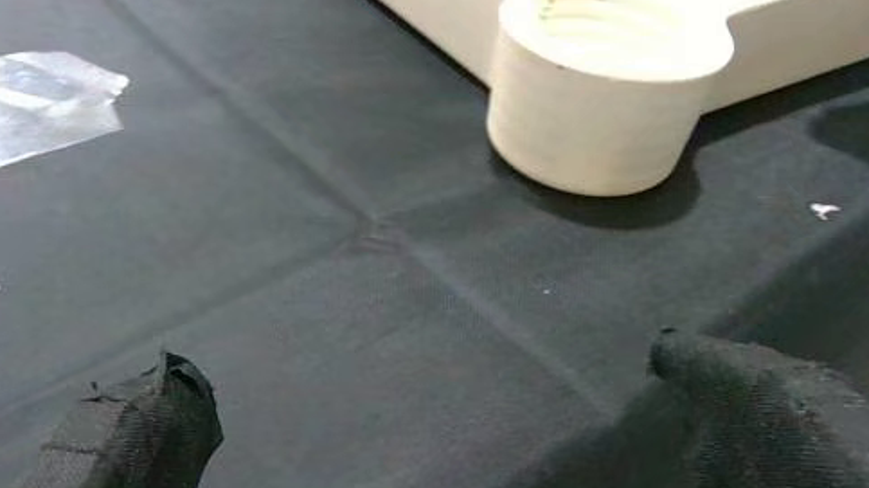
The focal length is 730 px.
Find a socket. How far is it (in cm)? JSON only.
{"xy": [598, 78], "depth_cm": 17.9}
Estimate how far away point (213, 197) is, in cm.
20.0
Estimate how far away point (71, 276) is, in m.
0.176
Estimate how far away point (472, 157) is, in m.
0.218
